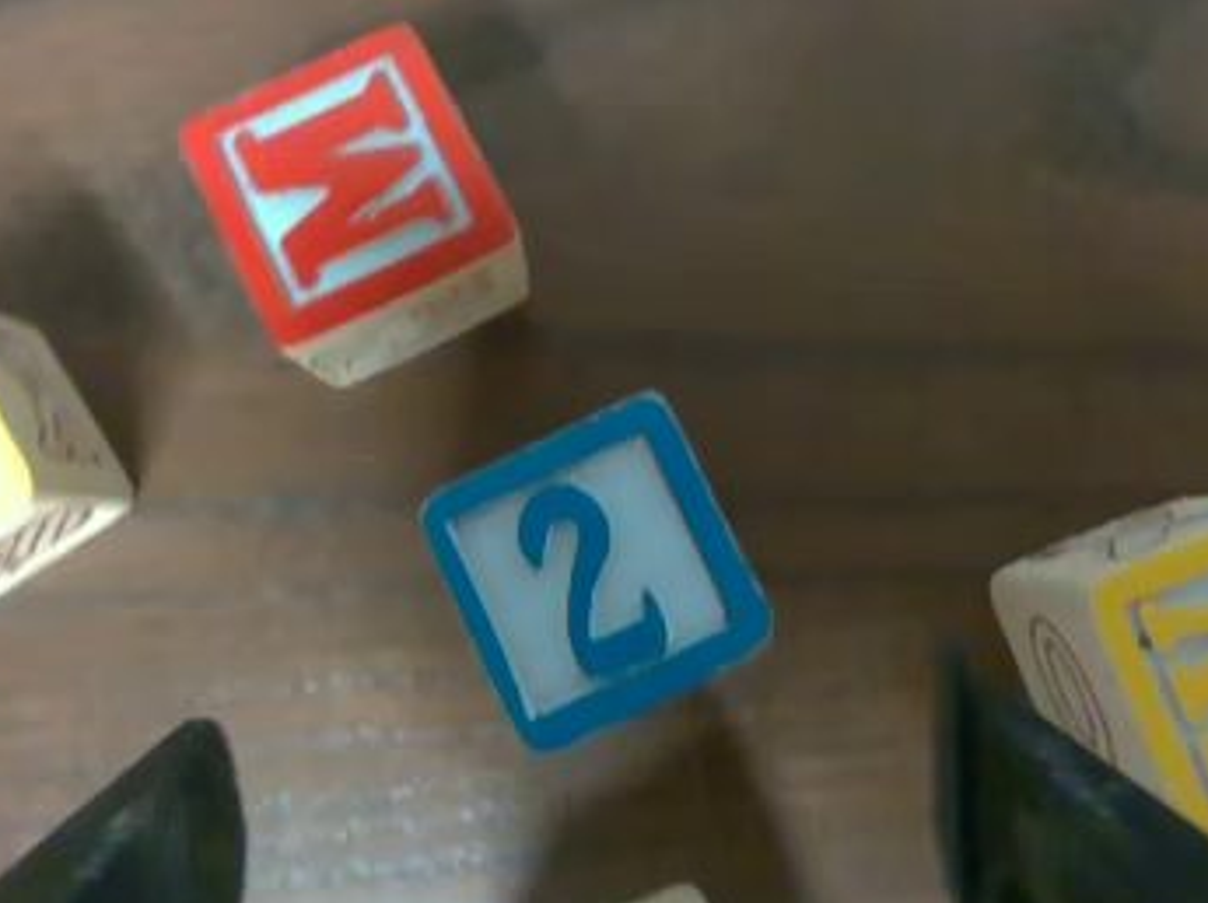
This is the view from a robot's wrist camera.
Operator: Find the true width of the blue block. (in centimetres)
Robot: 2.9 centimetres
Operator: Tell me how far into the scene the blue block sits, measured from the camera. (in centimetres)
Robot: 12.0 centimetres
